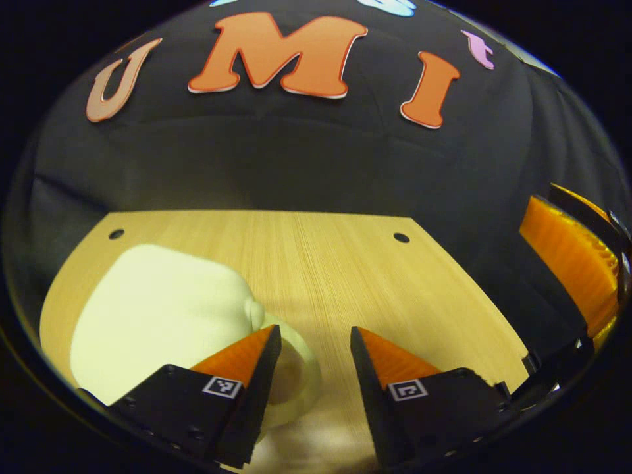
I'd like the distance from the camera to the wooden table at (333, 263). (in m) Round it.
0.42
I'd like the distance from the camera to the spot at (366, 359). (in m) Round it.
0.09
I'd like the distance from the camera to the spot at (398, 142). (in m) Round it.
0.45
